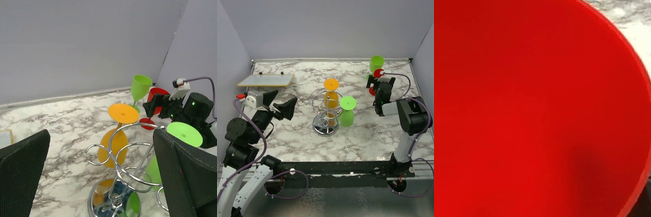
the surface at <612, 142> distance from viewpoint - 105 millimetres
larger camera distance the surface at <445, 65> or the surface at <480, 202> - the surface at <480, 202>
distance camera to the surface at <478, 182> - 147 millimetres
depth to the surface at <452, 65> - 124 millimetres
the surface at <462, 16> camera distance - 113 millimetres
